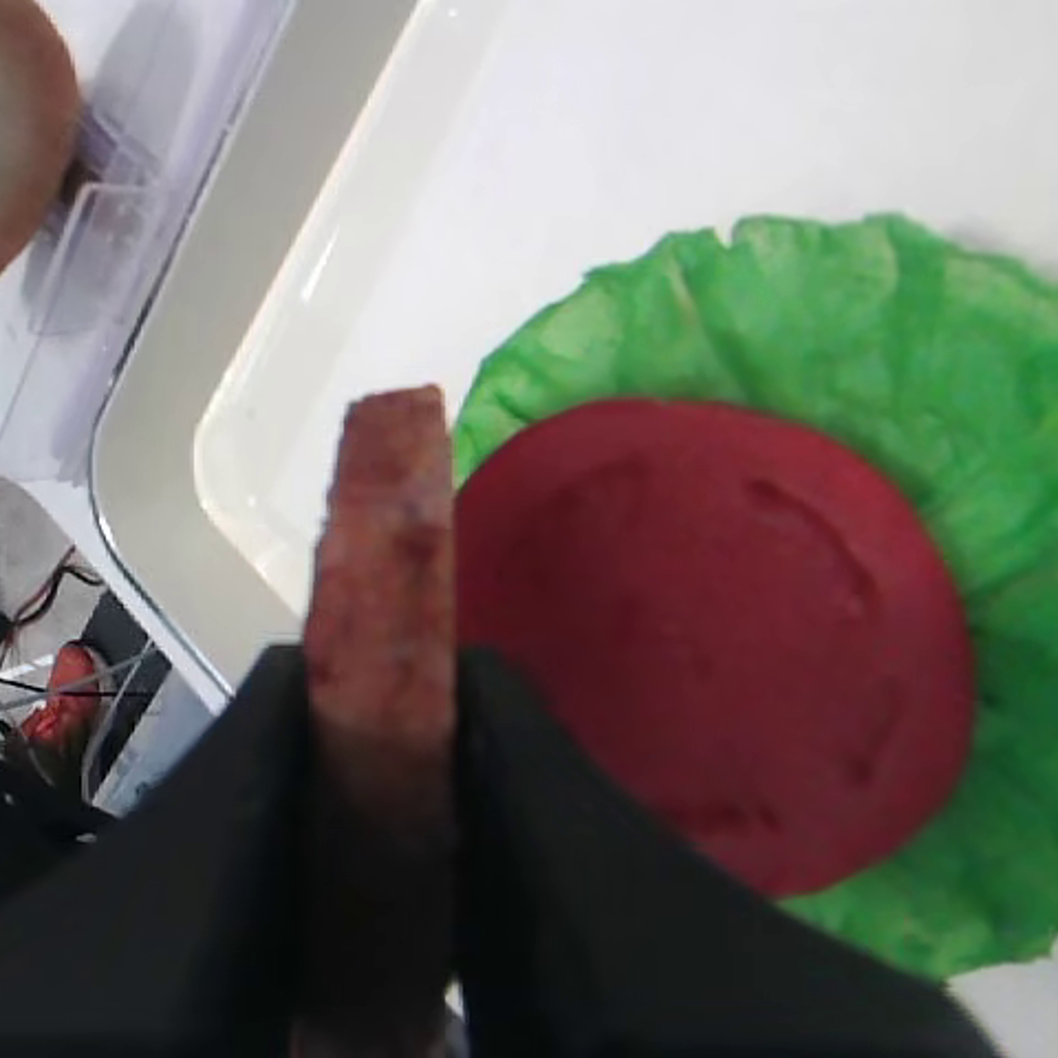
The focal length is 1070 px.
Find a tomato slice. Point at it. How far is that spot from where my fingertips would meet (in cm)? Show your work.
Where the fingertips would meet: pixel (377, 715), depth ≈ 12.2 cm
Tomato slice: pixel (724, 600), depth ≈ 16.1 cm
Forward = object depth - fingertip depth = 16.1 - 12.2 = 3.9 cm
Right of the fingertips ≈ 5.1 cm
Down from the fingertips ≈ -0.9 cm
Straight-line distance = √(forward² + right² + down²) = √(3.9² + 5.1² + (-0.9)²) = 6.5 cm
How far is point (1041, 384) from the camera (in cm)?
14.0
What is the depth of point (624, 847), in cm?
7.8
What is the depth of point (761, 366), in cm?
16.1
